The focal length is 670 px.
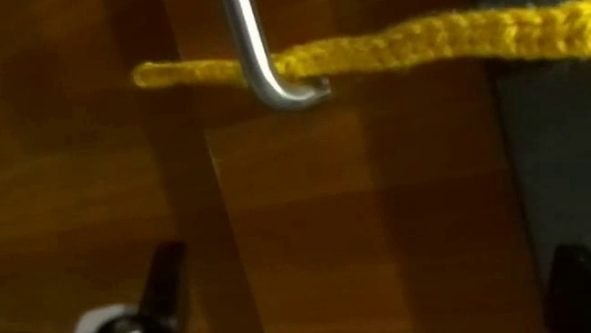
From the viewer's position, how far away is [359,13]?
8.19 inches

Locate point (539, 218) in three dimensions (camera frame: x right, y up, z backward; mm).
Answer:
(66, -14, -186)

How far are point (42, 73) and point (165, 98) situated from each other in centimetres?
8.7

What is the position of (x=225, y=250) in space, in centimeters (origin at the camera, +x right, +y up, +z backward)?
(-3.0, -3.5, -27.8)

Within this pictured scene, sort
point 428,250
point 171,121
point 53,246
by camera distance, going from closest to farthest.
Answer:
point 428,250
point 171,121
point 53,246

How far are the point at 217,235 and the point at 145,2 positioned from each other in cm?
9.9

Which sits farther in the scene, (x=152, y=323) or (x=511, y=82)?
(x=511, y=82)

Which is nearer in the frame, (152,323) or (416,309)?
(152,323)

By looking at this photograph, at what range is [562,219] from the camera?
0.600 feet

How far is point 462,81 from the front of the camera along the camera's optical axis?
0.630 ft

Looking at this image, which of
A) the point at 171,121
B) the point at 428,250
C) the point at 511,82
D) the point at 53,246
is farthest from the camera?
the point at 53,246

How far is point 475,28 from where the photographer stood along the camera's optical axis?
17.5 centimetres

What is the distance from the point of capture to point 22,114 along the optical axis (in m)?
0.344

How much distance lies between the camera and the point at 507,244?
197 millimetres

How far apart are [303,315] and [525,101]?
12.3cm

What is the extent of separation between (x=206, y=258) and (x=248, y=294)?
26 mm

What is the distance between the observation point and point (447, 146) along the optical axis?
202mm

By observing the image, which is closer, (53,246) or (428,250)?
(428,250)

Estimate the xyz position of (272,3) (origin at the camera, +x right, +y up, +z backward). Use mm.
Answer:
(-8, 54, -226)

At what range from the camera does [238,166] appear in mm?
254

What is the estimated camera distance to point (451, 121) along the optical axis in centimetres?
19.9

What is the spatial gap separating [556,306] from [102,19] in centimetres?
21.3

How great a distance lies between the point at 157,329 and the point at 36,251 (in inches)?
11.58
